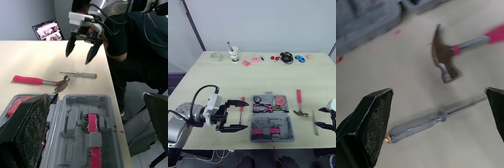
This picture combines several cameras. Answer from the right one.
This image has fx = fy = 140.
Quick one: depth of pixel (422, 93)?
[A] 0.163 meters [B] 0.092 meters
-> A
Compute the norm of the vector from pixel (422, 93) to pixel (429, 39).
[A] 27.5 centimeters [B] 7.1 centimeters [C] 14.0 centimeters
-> B
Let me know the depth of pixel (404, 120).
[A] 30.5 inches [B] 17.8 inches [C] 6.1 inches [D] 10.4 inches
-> C
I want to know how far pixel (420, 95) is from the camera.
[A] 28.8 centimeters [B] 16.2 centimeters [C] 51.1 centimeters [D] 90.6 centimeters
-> B
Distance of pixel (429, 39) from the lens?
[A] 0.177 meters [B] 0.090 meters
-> A
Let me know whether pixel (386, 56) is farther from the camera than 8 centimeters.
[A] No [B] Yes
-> B
